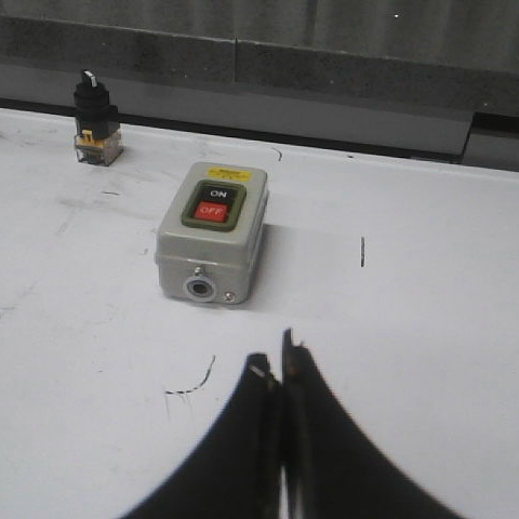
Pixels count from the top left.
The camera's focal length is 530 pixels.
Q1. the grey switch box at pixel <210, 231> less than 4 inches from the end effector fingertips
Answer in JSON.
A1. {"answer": false}

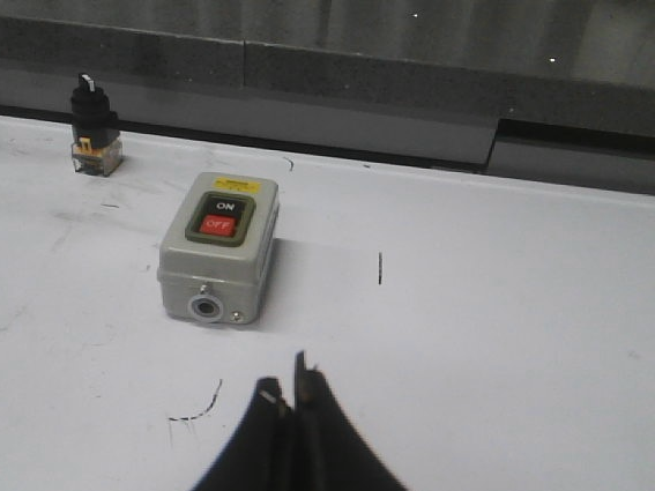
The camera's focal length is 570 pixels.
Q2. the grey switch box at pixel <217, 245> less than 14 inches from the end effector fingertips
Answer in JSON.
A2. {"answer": true}

